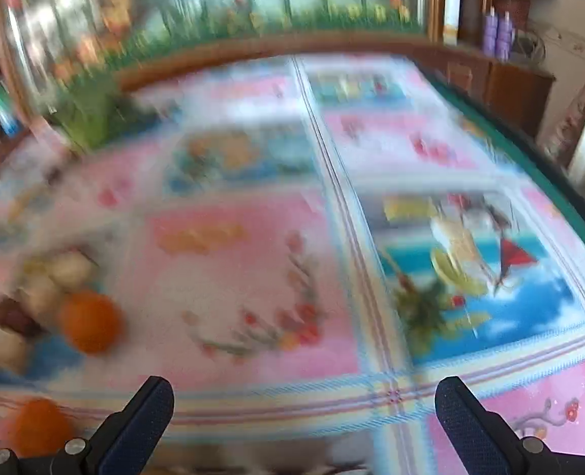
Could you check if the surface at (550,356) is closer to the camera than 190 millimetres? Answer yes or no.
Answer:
Yes.
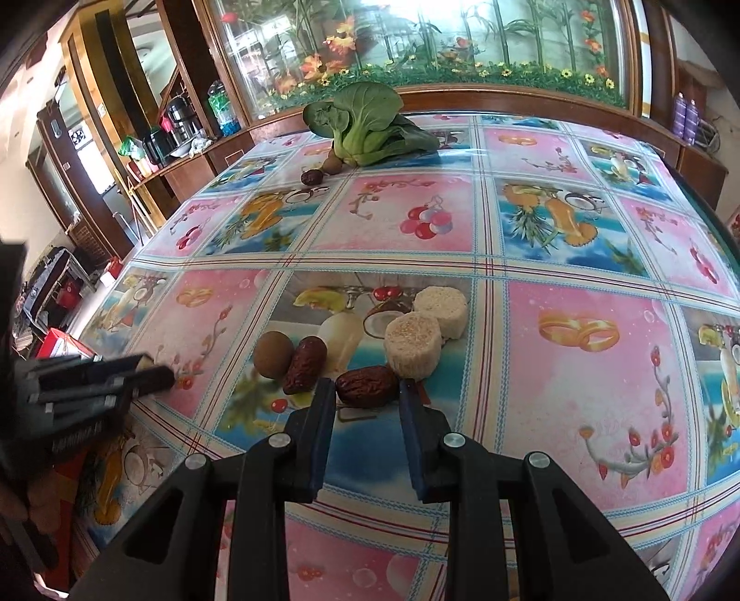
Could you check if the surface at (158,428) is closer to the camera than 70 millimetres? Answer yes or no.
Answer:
No.
